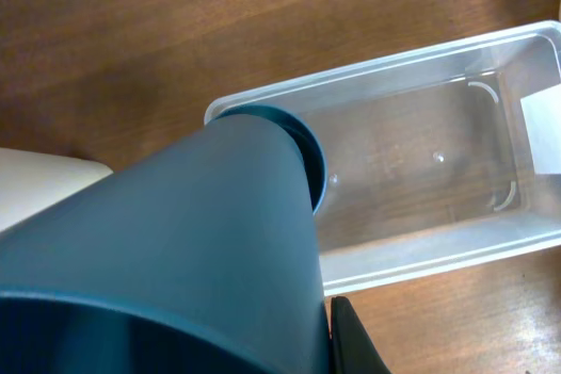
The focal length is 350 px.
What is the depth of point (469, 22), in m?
0.383
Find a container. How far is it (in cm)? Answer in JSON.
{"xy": [455, 160], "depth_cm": 38.8}
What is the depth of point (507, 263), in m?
0.393
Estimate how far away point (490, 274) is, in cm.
39.5
